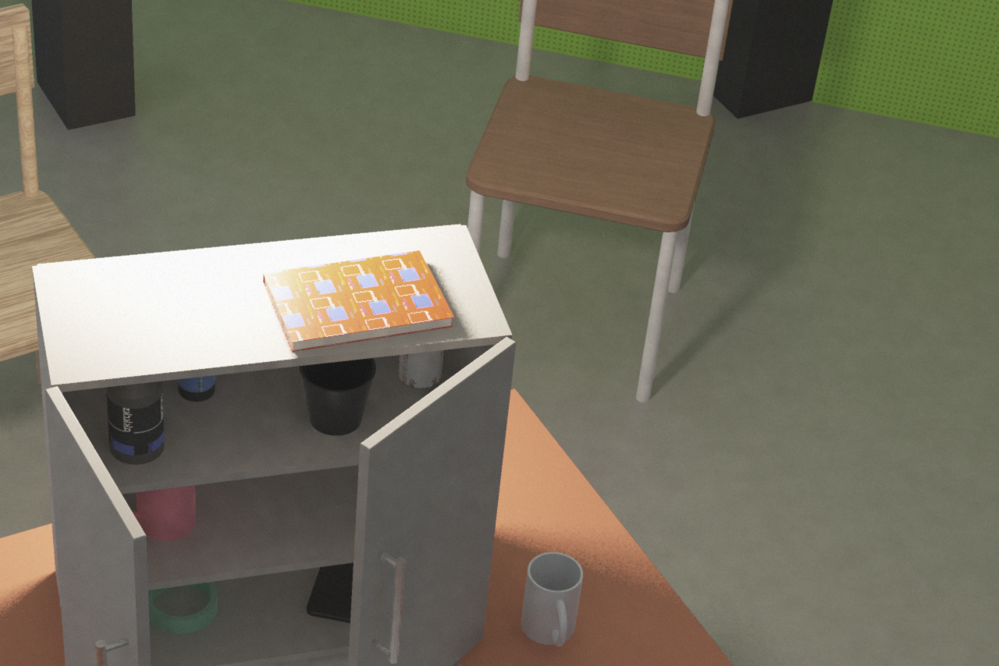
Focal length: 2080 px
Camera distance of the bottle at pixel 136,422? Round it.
8 ft.
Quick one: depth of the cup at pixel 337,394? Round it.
8 ft.
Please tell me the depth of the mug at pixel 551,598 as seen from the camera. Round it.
9 ft.
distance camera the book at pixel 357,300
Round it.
8 ft.
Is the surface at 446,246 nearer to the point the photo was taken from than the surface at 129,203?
Yes.
